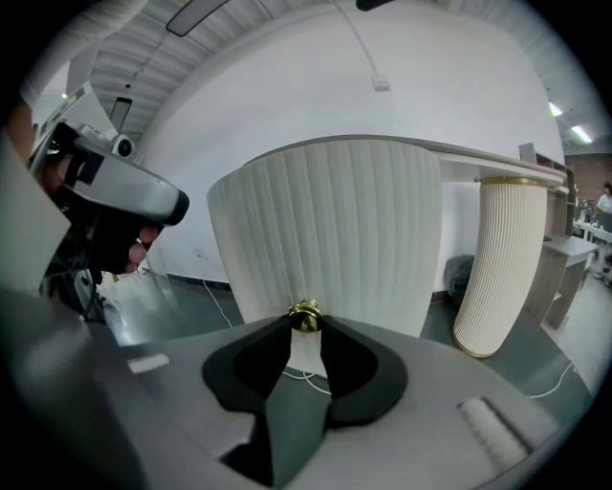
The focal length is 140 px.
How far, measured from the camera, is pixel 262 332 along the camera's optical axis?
7.9cm

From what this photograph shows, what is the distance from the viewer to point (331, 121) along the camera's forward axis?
65.3 centimetres

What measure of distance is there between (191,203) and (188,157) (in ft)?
1.458

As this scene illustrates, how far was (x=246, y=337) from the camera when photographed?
69mm

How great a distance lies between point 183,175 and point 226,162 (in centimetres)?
64.2

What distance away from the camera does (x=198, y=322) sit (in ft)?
2.999

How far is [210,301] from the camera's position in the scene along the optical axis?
114.0cm

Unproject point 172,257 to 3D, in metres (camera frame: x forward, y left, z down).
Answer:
(1.517, 1.777, 0.182)

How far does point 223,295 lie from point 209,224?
0.657 meters

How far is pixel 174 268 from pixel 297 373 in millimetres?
2079

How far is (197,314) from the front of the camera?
1.006 meters

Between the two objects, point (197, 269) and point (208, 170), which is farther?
point (197, 269)

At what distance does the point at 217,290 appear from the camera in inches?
50.77

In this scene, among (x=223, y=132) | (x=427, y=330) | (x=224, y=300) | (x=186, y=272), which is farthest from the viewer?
(x=186, y=272)

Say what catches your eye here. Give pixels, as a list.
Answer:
- gold knob (303, 313)

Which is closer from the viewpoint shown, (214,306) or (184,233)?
(214,306)

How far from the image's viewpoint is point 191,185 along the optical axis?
1.076m

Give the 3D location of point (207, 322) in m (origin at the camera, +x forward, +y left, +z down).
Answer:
(0.922, 0.775, 0.610)
